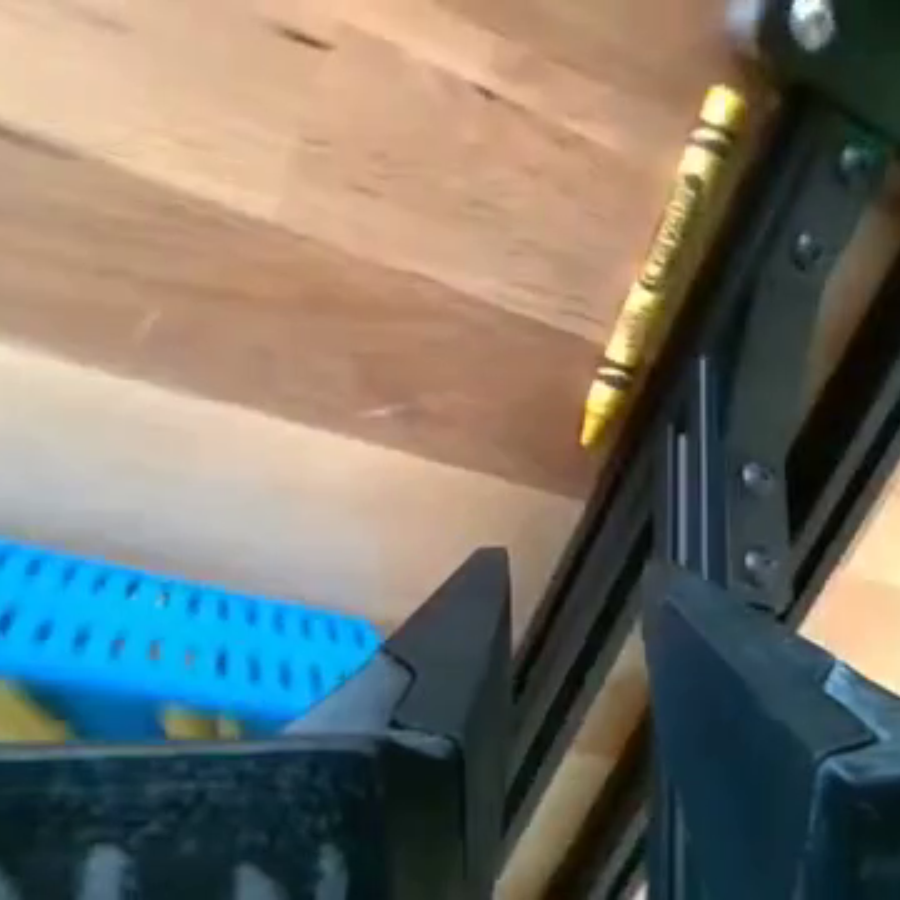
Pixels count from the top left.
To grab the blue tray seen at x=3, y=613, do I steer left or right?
Left.
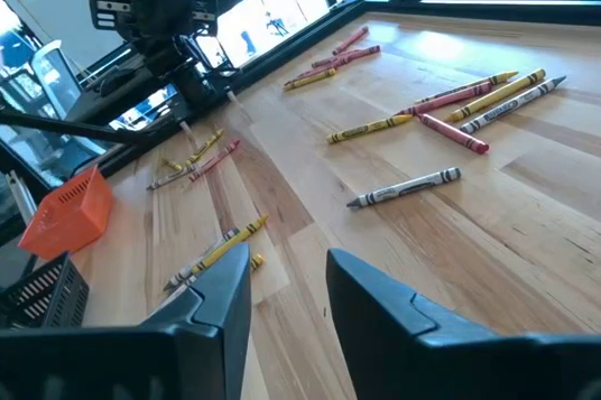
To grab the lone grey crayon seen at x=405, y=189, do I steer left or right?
Right.
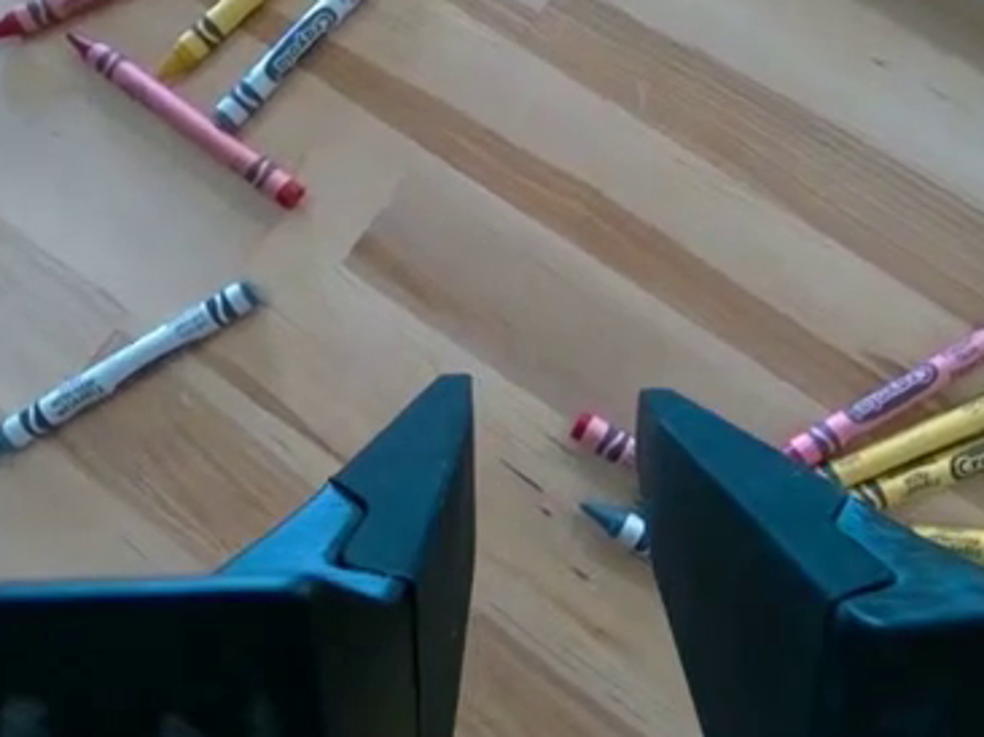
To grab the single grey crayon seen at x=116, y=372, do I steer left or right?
Left.
